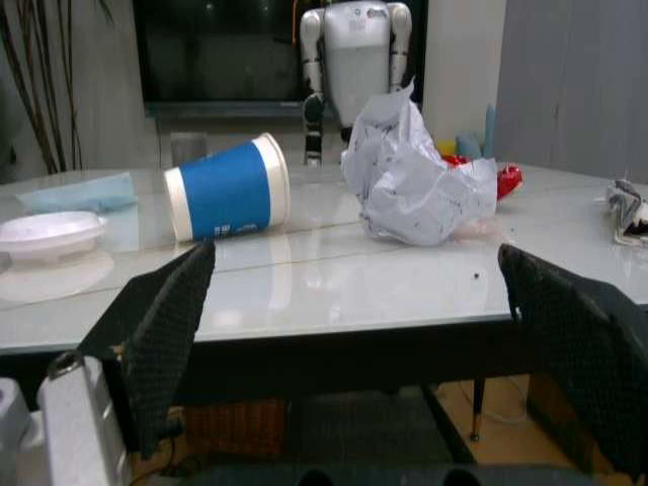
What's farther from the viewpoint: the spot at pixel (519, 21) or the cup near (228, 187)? The spot at pixel (519, 21).
